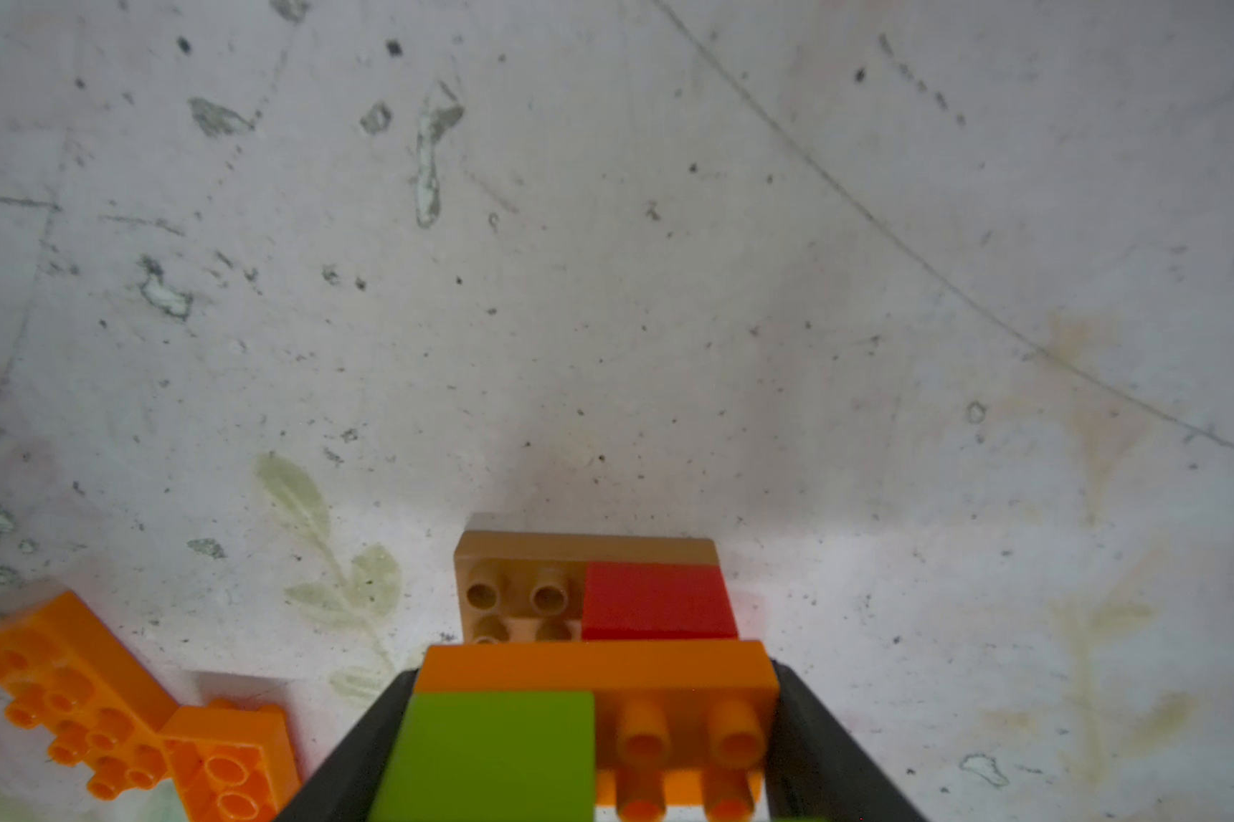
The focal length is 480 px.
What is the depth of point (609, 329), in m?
0.103
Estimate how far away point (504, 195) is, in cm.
9.4
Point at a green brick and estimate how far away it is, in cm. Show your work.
Position in the image: (492, 757)
Edges: (389, 760), (594, 759)
Size in the image = √((594 − 389)² + (760 − 759)²) = 205 px
True size ≈ 3.1 cm
Depth = focal length × true size ÷ size in the image = 480 × 3.1 ÷ 205 = 7.3 cm
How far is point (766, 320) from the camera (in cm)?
10.1
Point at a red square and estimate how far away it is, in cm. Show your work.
Position in the image: (645, 601)
Edges: (584, 600), (728, 600)
Size in the image = 728 − 584 = 144 px
True size ≈ 3.2 cm
Depth = focal length × true size ÷ size in the image = 480 × 3.2 ÷ 144 = 10.7 cm
